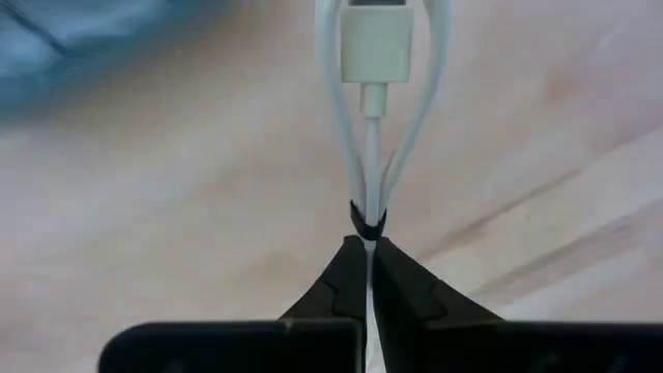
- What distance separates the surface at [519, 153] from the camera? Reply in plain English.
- From the viewpoint of this photo, the surface at [519, 153] is 7.5 inches away.
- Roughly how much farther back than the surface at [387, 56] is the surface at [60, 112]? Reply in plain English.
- The surface at [60, 112] is more remote from the camera than the surface at [387, 56] by 3.8 inches.
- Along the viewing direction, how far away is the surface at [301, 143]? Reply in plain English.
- From the lens, the surface at [301, 143] is about 7.5 inches away.
